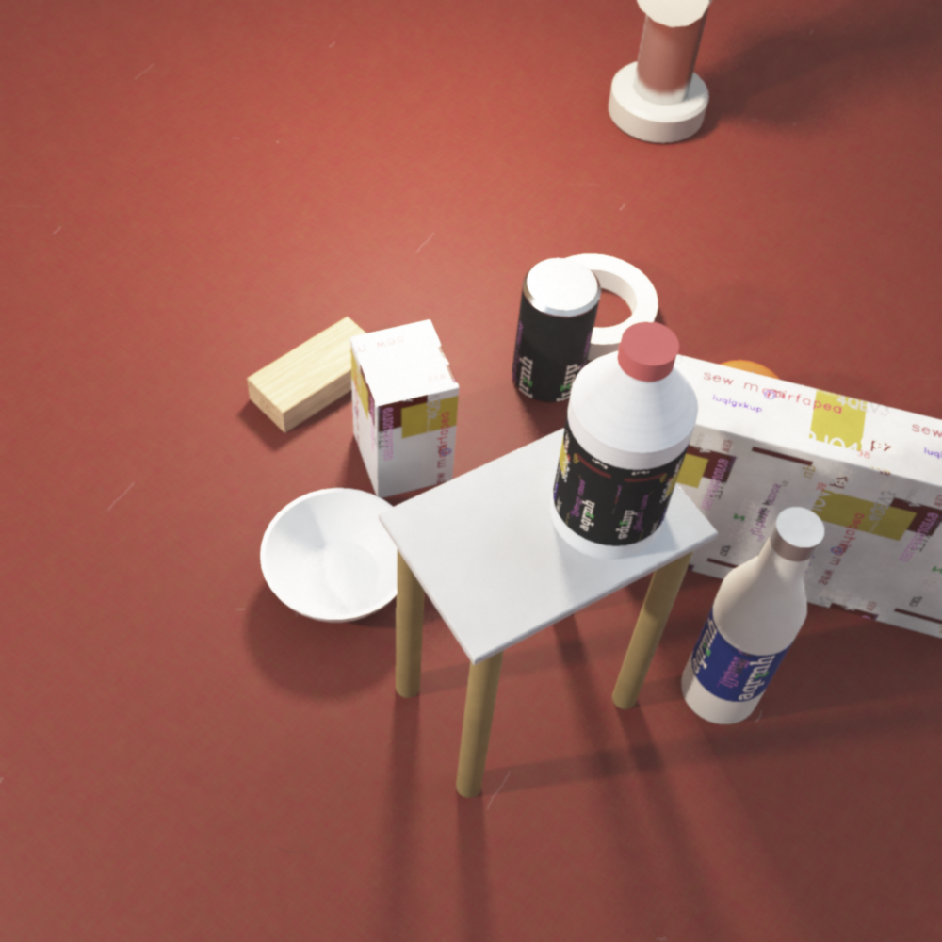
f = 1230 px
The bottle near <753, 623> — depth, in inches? 32.4 in
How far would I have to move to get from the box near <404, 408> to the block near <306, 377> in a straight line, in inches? 6.2 in
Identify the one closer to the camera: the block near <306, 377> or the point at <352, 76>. the block near <306, 377>
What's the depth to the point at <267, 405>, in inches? 42.2 in
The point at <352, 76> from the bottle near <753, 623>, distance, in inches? 32.6 in
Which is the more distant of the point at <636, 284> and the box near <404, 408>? the point at <636, 284>
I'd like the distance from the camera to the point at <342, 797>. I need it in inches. 35.1 in
